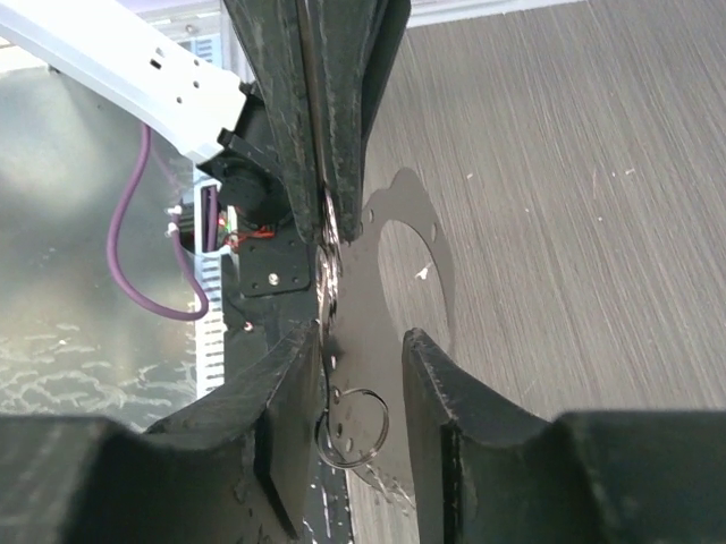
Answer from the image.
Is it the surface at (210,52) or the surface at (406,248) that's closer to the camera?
The surface at (406,248).
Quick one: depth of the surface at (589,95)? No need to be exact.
0.54 m.
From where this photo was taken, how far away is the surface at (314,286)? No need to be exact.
0.49 m.
